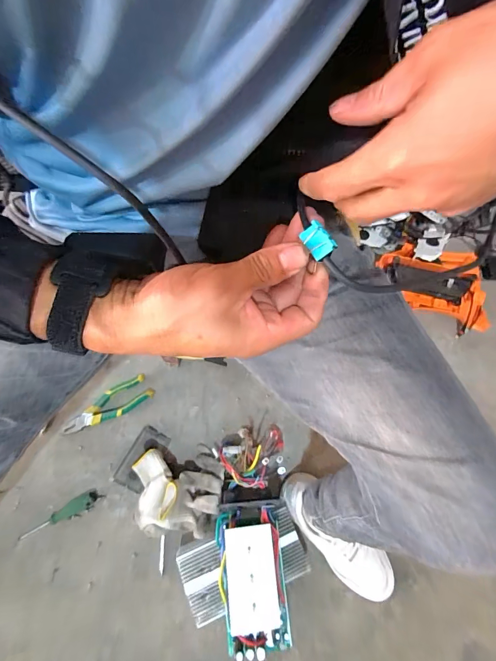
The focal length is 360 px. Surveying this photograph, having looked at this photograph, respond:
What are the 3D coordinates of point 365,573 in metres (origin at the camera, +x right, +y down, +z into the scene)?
(0.212, 0.436, 0.638)

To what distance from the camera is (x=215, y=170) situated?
0.226 meters

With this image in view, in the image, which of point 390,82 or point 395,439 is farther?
point 395,439

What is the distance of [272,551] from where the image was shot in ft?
1.969

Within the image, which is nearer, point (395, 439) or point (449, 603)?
point (395, 439)

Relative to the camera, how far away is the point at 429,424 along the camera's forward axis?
29.1cm

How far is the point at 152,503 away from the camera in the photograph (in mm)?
670

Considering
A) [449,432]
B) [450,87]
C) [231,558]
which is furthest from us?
[231,558]

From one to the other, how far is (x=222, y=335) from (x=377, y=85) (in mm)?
157

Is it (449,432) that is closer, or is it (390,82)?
(390,82)

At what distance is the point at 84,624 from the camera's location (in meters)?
0.655

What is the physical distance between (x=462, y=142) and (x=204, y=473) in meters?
0.684

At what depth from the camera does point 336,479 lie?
1.714ft

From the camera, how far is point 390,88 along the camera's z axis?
0.178 m

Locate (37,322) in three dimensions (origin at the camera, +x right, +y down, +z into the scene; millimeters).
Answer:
(-125, -4, 211)

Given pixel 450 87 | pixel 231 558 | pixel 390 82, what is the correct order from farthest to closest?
pixel 231 558 > pixel 390 82 > pixel 450 87

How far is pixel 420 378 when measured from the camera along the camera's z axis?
30.2cm

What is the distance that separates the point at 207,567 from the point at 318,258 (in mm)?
626

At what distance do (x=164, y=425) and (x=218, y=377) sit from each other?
157 mm

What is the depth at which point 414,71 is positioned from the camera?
0.166 metres

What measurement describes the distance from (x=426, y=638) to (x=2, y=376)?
2.729 feet

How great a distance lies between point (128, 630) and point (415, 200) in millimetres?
831

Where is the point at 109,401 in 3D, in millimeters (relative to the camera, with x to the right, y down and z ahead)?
(-302, 154, 772)
